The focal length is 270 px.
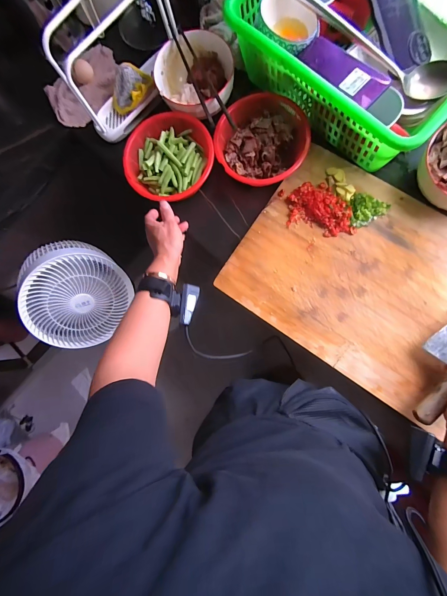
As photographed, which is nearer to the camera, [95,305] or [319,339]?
[319,339]

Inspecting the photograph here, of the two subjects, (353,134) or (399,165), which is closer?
(353,134)

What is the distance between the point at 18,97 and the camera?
0.787m

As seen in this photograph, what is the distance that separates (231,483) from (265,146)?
558 mm

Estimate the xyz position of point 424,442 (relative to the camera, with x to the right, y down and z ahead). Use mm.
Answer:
(285, 206, 367)

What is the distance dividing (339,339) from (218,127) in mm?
459

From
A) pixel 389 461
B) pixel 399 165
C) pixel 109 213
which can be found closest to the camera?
pixel 389 461

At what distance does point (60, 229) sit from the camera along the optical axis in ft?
2.443

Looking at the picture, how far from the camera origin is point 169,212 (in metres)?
0.495

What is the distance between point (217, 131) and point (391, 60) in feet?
1.063

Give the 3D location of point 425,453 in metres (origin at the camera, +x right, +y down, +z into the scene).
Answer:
(0.283, 0.219, 0.362)

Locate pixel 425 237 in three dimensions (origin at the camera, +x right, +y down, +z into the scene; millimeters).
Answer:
(370, -108, 499)

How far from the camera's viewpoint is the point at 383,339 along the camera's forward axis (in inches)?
18.93

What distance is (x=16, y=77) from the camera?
2.486 feet

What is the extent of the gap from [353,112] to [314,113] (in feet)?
0.321

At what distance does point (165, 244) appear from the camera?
1.502 ft

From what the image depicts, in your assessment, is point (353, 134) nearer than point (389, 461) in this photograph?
No

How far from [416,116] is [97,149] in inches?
26.23

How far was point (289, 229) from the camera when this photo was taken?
21.00 inches

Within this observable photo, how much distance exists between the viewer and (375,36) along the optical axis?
1.709 ft

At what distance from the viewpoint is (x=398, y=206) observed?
1.687 ft

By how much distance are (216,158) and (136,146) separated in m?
0.172

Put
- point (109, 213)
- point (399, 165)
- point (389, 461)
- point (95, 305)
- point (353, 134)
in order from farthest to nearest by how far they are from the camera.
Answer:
point (109, 213) > point (95, 305) > point (399, 165) > point (353, 134) > point (389, 461)
